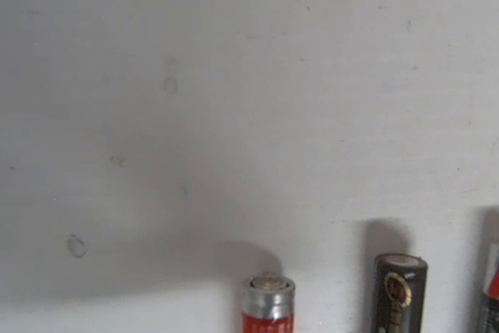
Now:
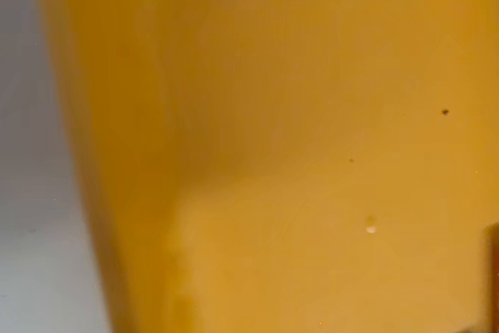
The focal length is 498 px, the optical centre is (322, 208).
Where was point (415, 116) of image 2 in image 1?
out of view
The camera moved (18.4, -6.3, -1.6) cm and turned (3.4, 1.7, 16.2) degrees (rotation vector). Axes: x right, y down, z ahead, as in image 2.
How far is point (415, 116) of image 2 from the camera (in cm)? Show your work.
Match in image 1: out of view, so can't triangulate
Estimated depth ≈ 18.9 cm
